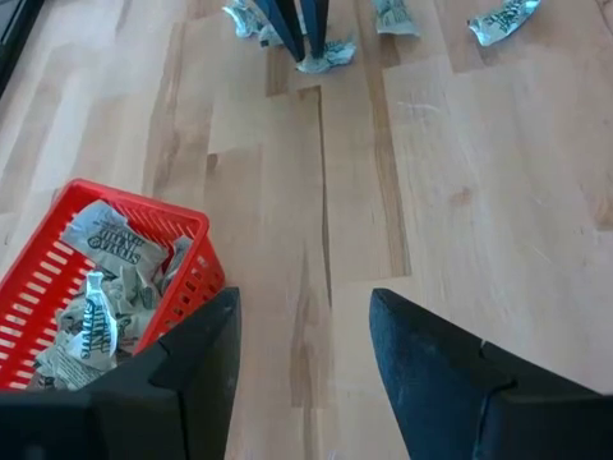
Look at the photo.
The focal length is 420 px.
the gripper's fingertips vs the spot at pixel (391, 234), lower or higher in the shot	lower
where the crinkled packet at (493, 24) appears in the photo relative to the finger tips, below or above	above
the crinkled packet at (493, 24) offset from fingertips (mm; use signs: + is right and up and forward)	133, 92, 198
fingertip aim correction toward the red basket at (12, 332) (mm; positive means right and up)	-161, -81
